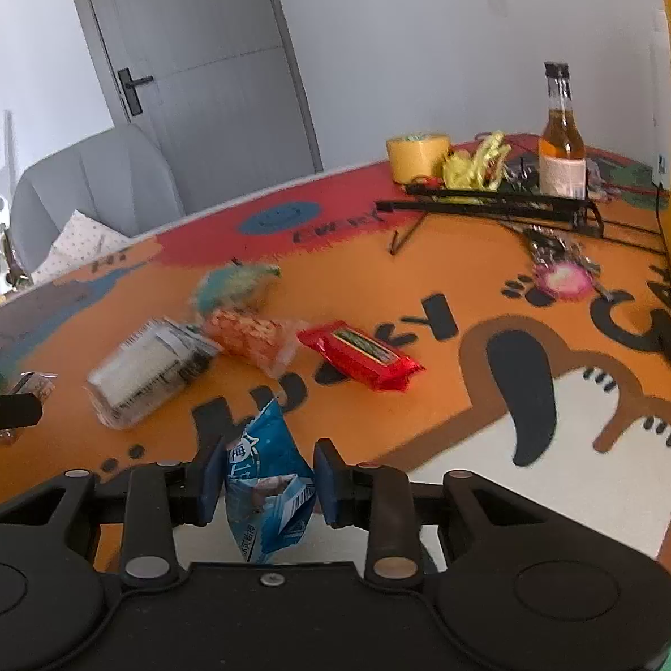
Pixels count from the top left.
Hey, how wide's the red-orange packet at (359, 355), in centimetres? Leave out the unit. 2.4
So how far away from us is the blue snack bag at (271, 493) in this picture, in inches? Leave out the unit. 4.7
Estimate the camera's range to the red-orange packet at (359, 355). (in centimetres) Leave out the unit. 21.4
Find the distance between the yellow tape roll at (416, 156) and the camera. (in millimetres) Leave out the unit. 430
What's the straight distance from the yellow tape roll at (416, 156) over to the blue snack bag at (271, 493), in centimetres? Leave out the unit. 43.6
